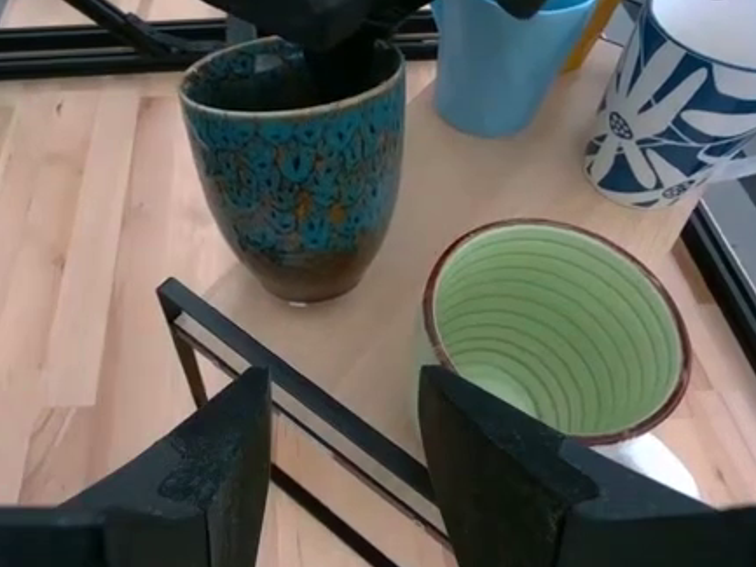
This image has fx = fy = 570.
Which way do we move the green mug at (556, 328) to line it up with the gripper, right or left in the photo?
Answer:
Left
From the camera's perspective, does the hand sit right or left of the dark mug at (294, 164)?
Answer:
Right
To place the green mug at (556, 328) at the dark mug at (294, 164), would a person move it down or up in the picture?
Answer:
Up
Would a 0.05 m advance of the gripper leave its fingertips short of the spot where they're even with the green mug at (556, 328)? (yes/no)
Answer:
Yes
